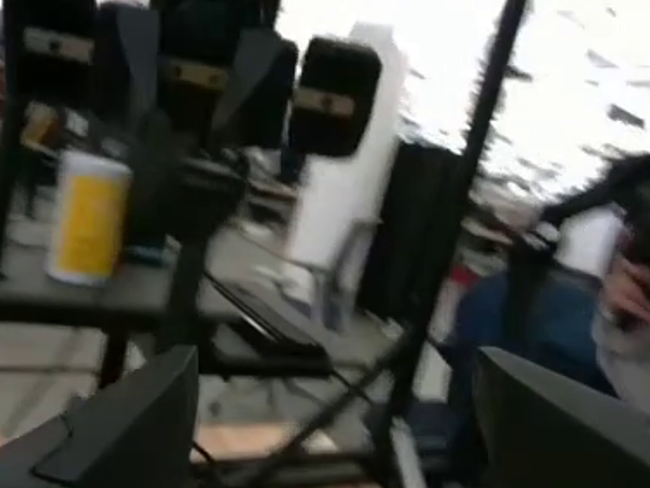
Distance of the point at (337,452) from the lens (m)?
about 0.871 metres
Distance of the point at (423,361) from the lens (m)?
about 0.803 metres
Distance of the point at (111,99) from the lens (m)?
about 0.287 metres
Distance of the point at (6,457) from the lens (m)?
about 0.060 metres
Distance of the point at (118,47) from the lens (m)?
about 0.287 metres
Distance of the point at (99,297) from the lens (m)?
about 0.948 metres
